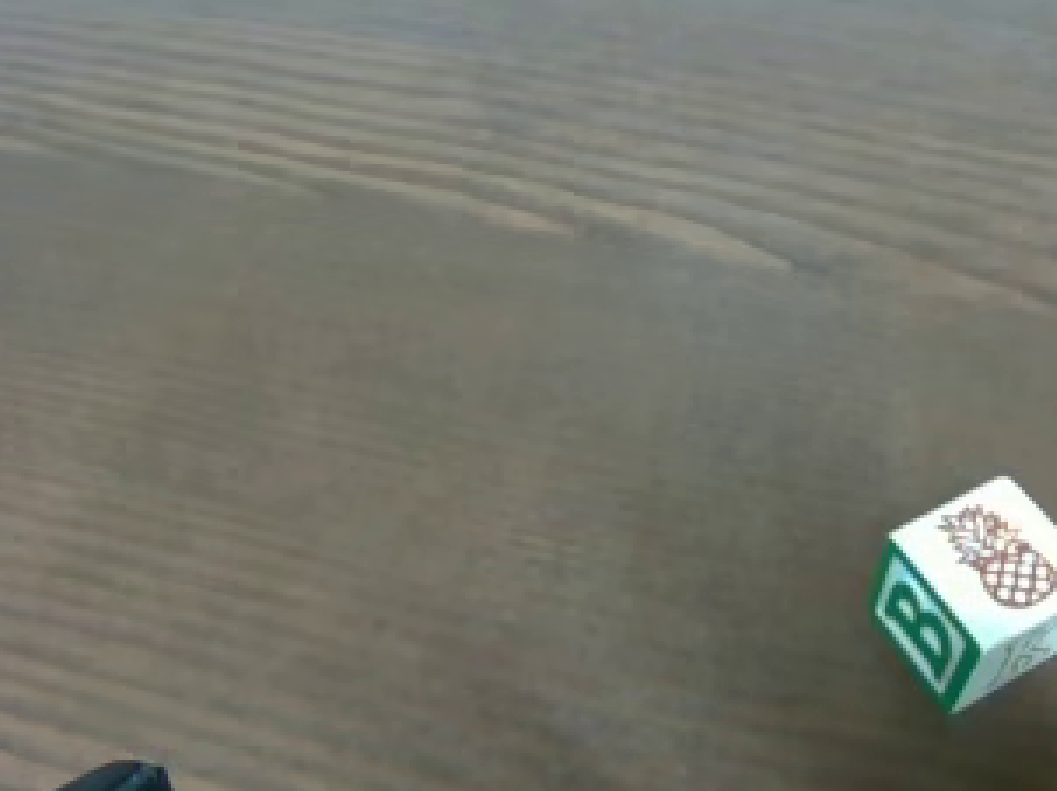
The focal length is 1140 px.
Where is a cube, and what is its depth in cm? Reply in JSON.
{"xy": [985, 586], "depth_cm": 21.3}
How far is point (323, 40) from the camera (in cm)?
37.0
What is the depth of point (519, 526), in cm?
25.3
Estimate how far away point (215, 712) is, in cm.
22.3
